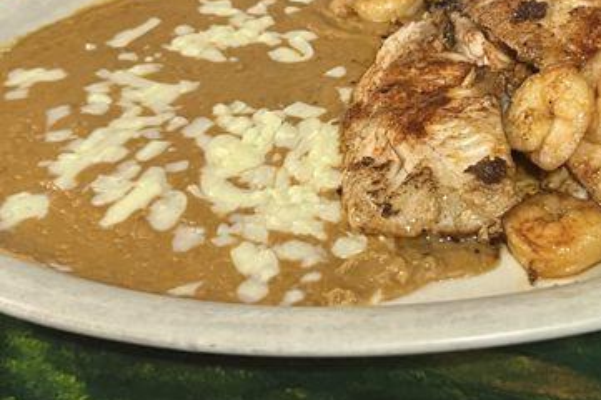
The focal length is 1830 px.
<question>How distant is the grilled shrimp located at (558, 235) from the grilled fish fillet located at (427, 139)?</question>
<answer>It's about 64 mm.</answer>
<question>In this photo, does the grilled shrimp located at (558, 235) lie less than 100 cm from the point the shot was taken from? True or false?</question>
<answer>true</answer>
